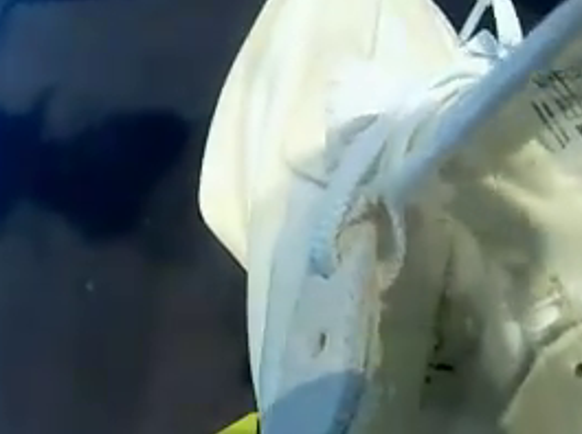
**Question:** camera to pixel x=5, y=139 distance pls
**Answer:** About 344 millimetres.

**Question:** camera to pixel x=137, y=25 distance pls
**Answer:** About 328 millimetres.

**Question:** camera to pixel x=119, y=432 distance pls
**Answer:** About 268 millimetres.

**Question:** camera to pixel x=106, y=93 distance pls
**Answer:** About 321 millimetres.

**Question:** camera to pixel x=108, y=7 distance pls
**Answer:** About 341 millimetres.

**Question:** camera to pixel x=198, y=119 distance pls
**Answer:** About 296 millimetres.

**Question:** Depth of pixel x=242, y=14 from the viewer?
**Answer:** About 305 millimetres.

